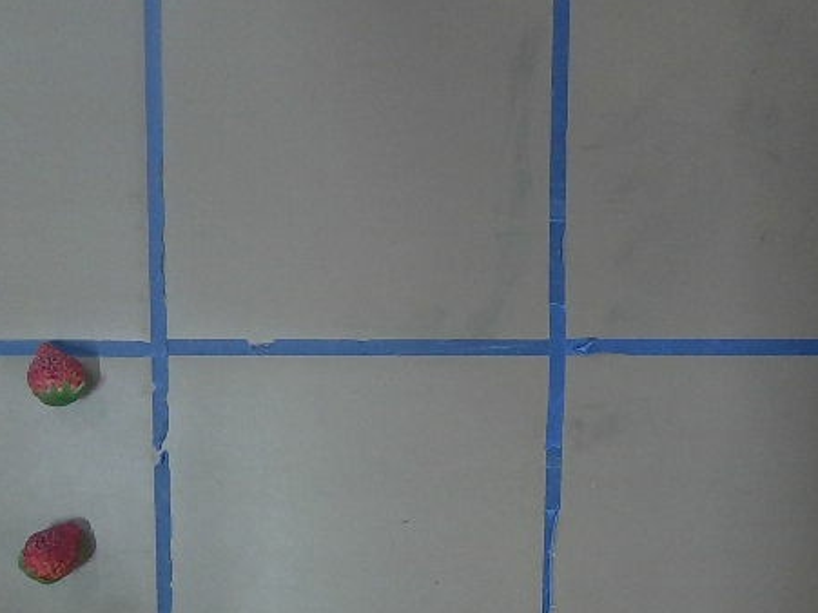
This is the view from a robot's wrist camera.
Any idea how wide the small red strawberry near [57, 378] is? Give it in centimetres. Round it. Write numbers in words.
Three centimetres
